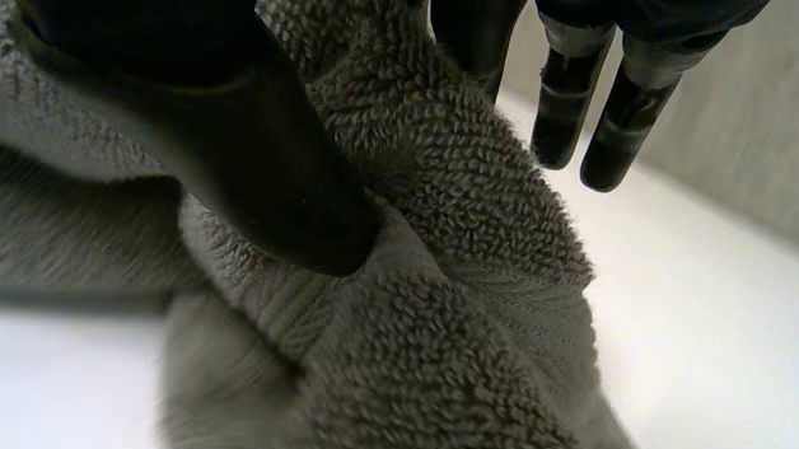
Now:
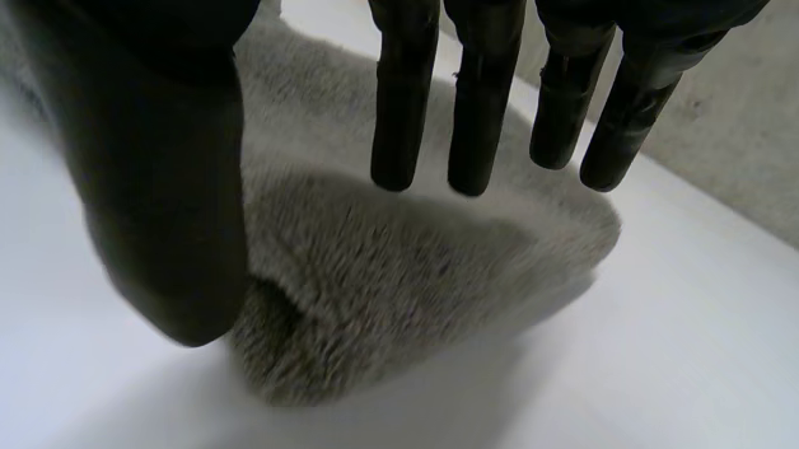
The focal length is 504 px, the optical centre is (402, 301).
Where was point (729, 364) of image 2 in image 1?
out of view
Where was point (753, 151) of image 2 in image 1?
out of view
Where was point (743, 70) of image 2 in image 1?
out of view
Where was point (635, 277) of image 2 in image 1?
[788, 445]
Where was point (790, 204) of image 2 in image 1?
out of view
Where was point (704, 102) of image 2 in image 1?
out of view
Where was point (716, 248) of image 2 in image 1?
out of view
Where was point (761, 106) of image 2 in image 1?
out of view
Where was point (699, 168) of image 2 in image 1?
out of view
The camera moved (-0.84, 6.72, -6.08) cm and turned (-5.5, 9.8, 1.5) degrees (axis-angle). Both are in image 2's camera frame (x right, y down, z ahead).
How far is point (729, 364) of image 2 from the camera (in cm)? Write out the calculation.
Same point in image 1: out of view, so can't triangulate
Depth ≈ 35.1 cm
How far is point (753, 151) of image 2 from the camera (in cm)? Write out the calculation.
Same point in image 1: out of view, so can't triangulate
Depth ≈ 58.0 cm
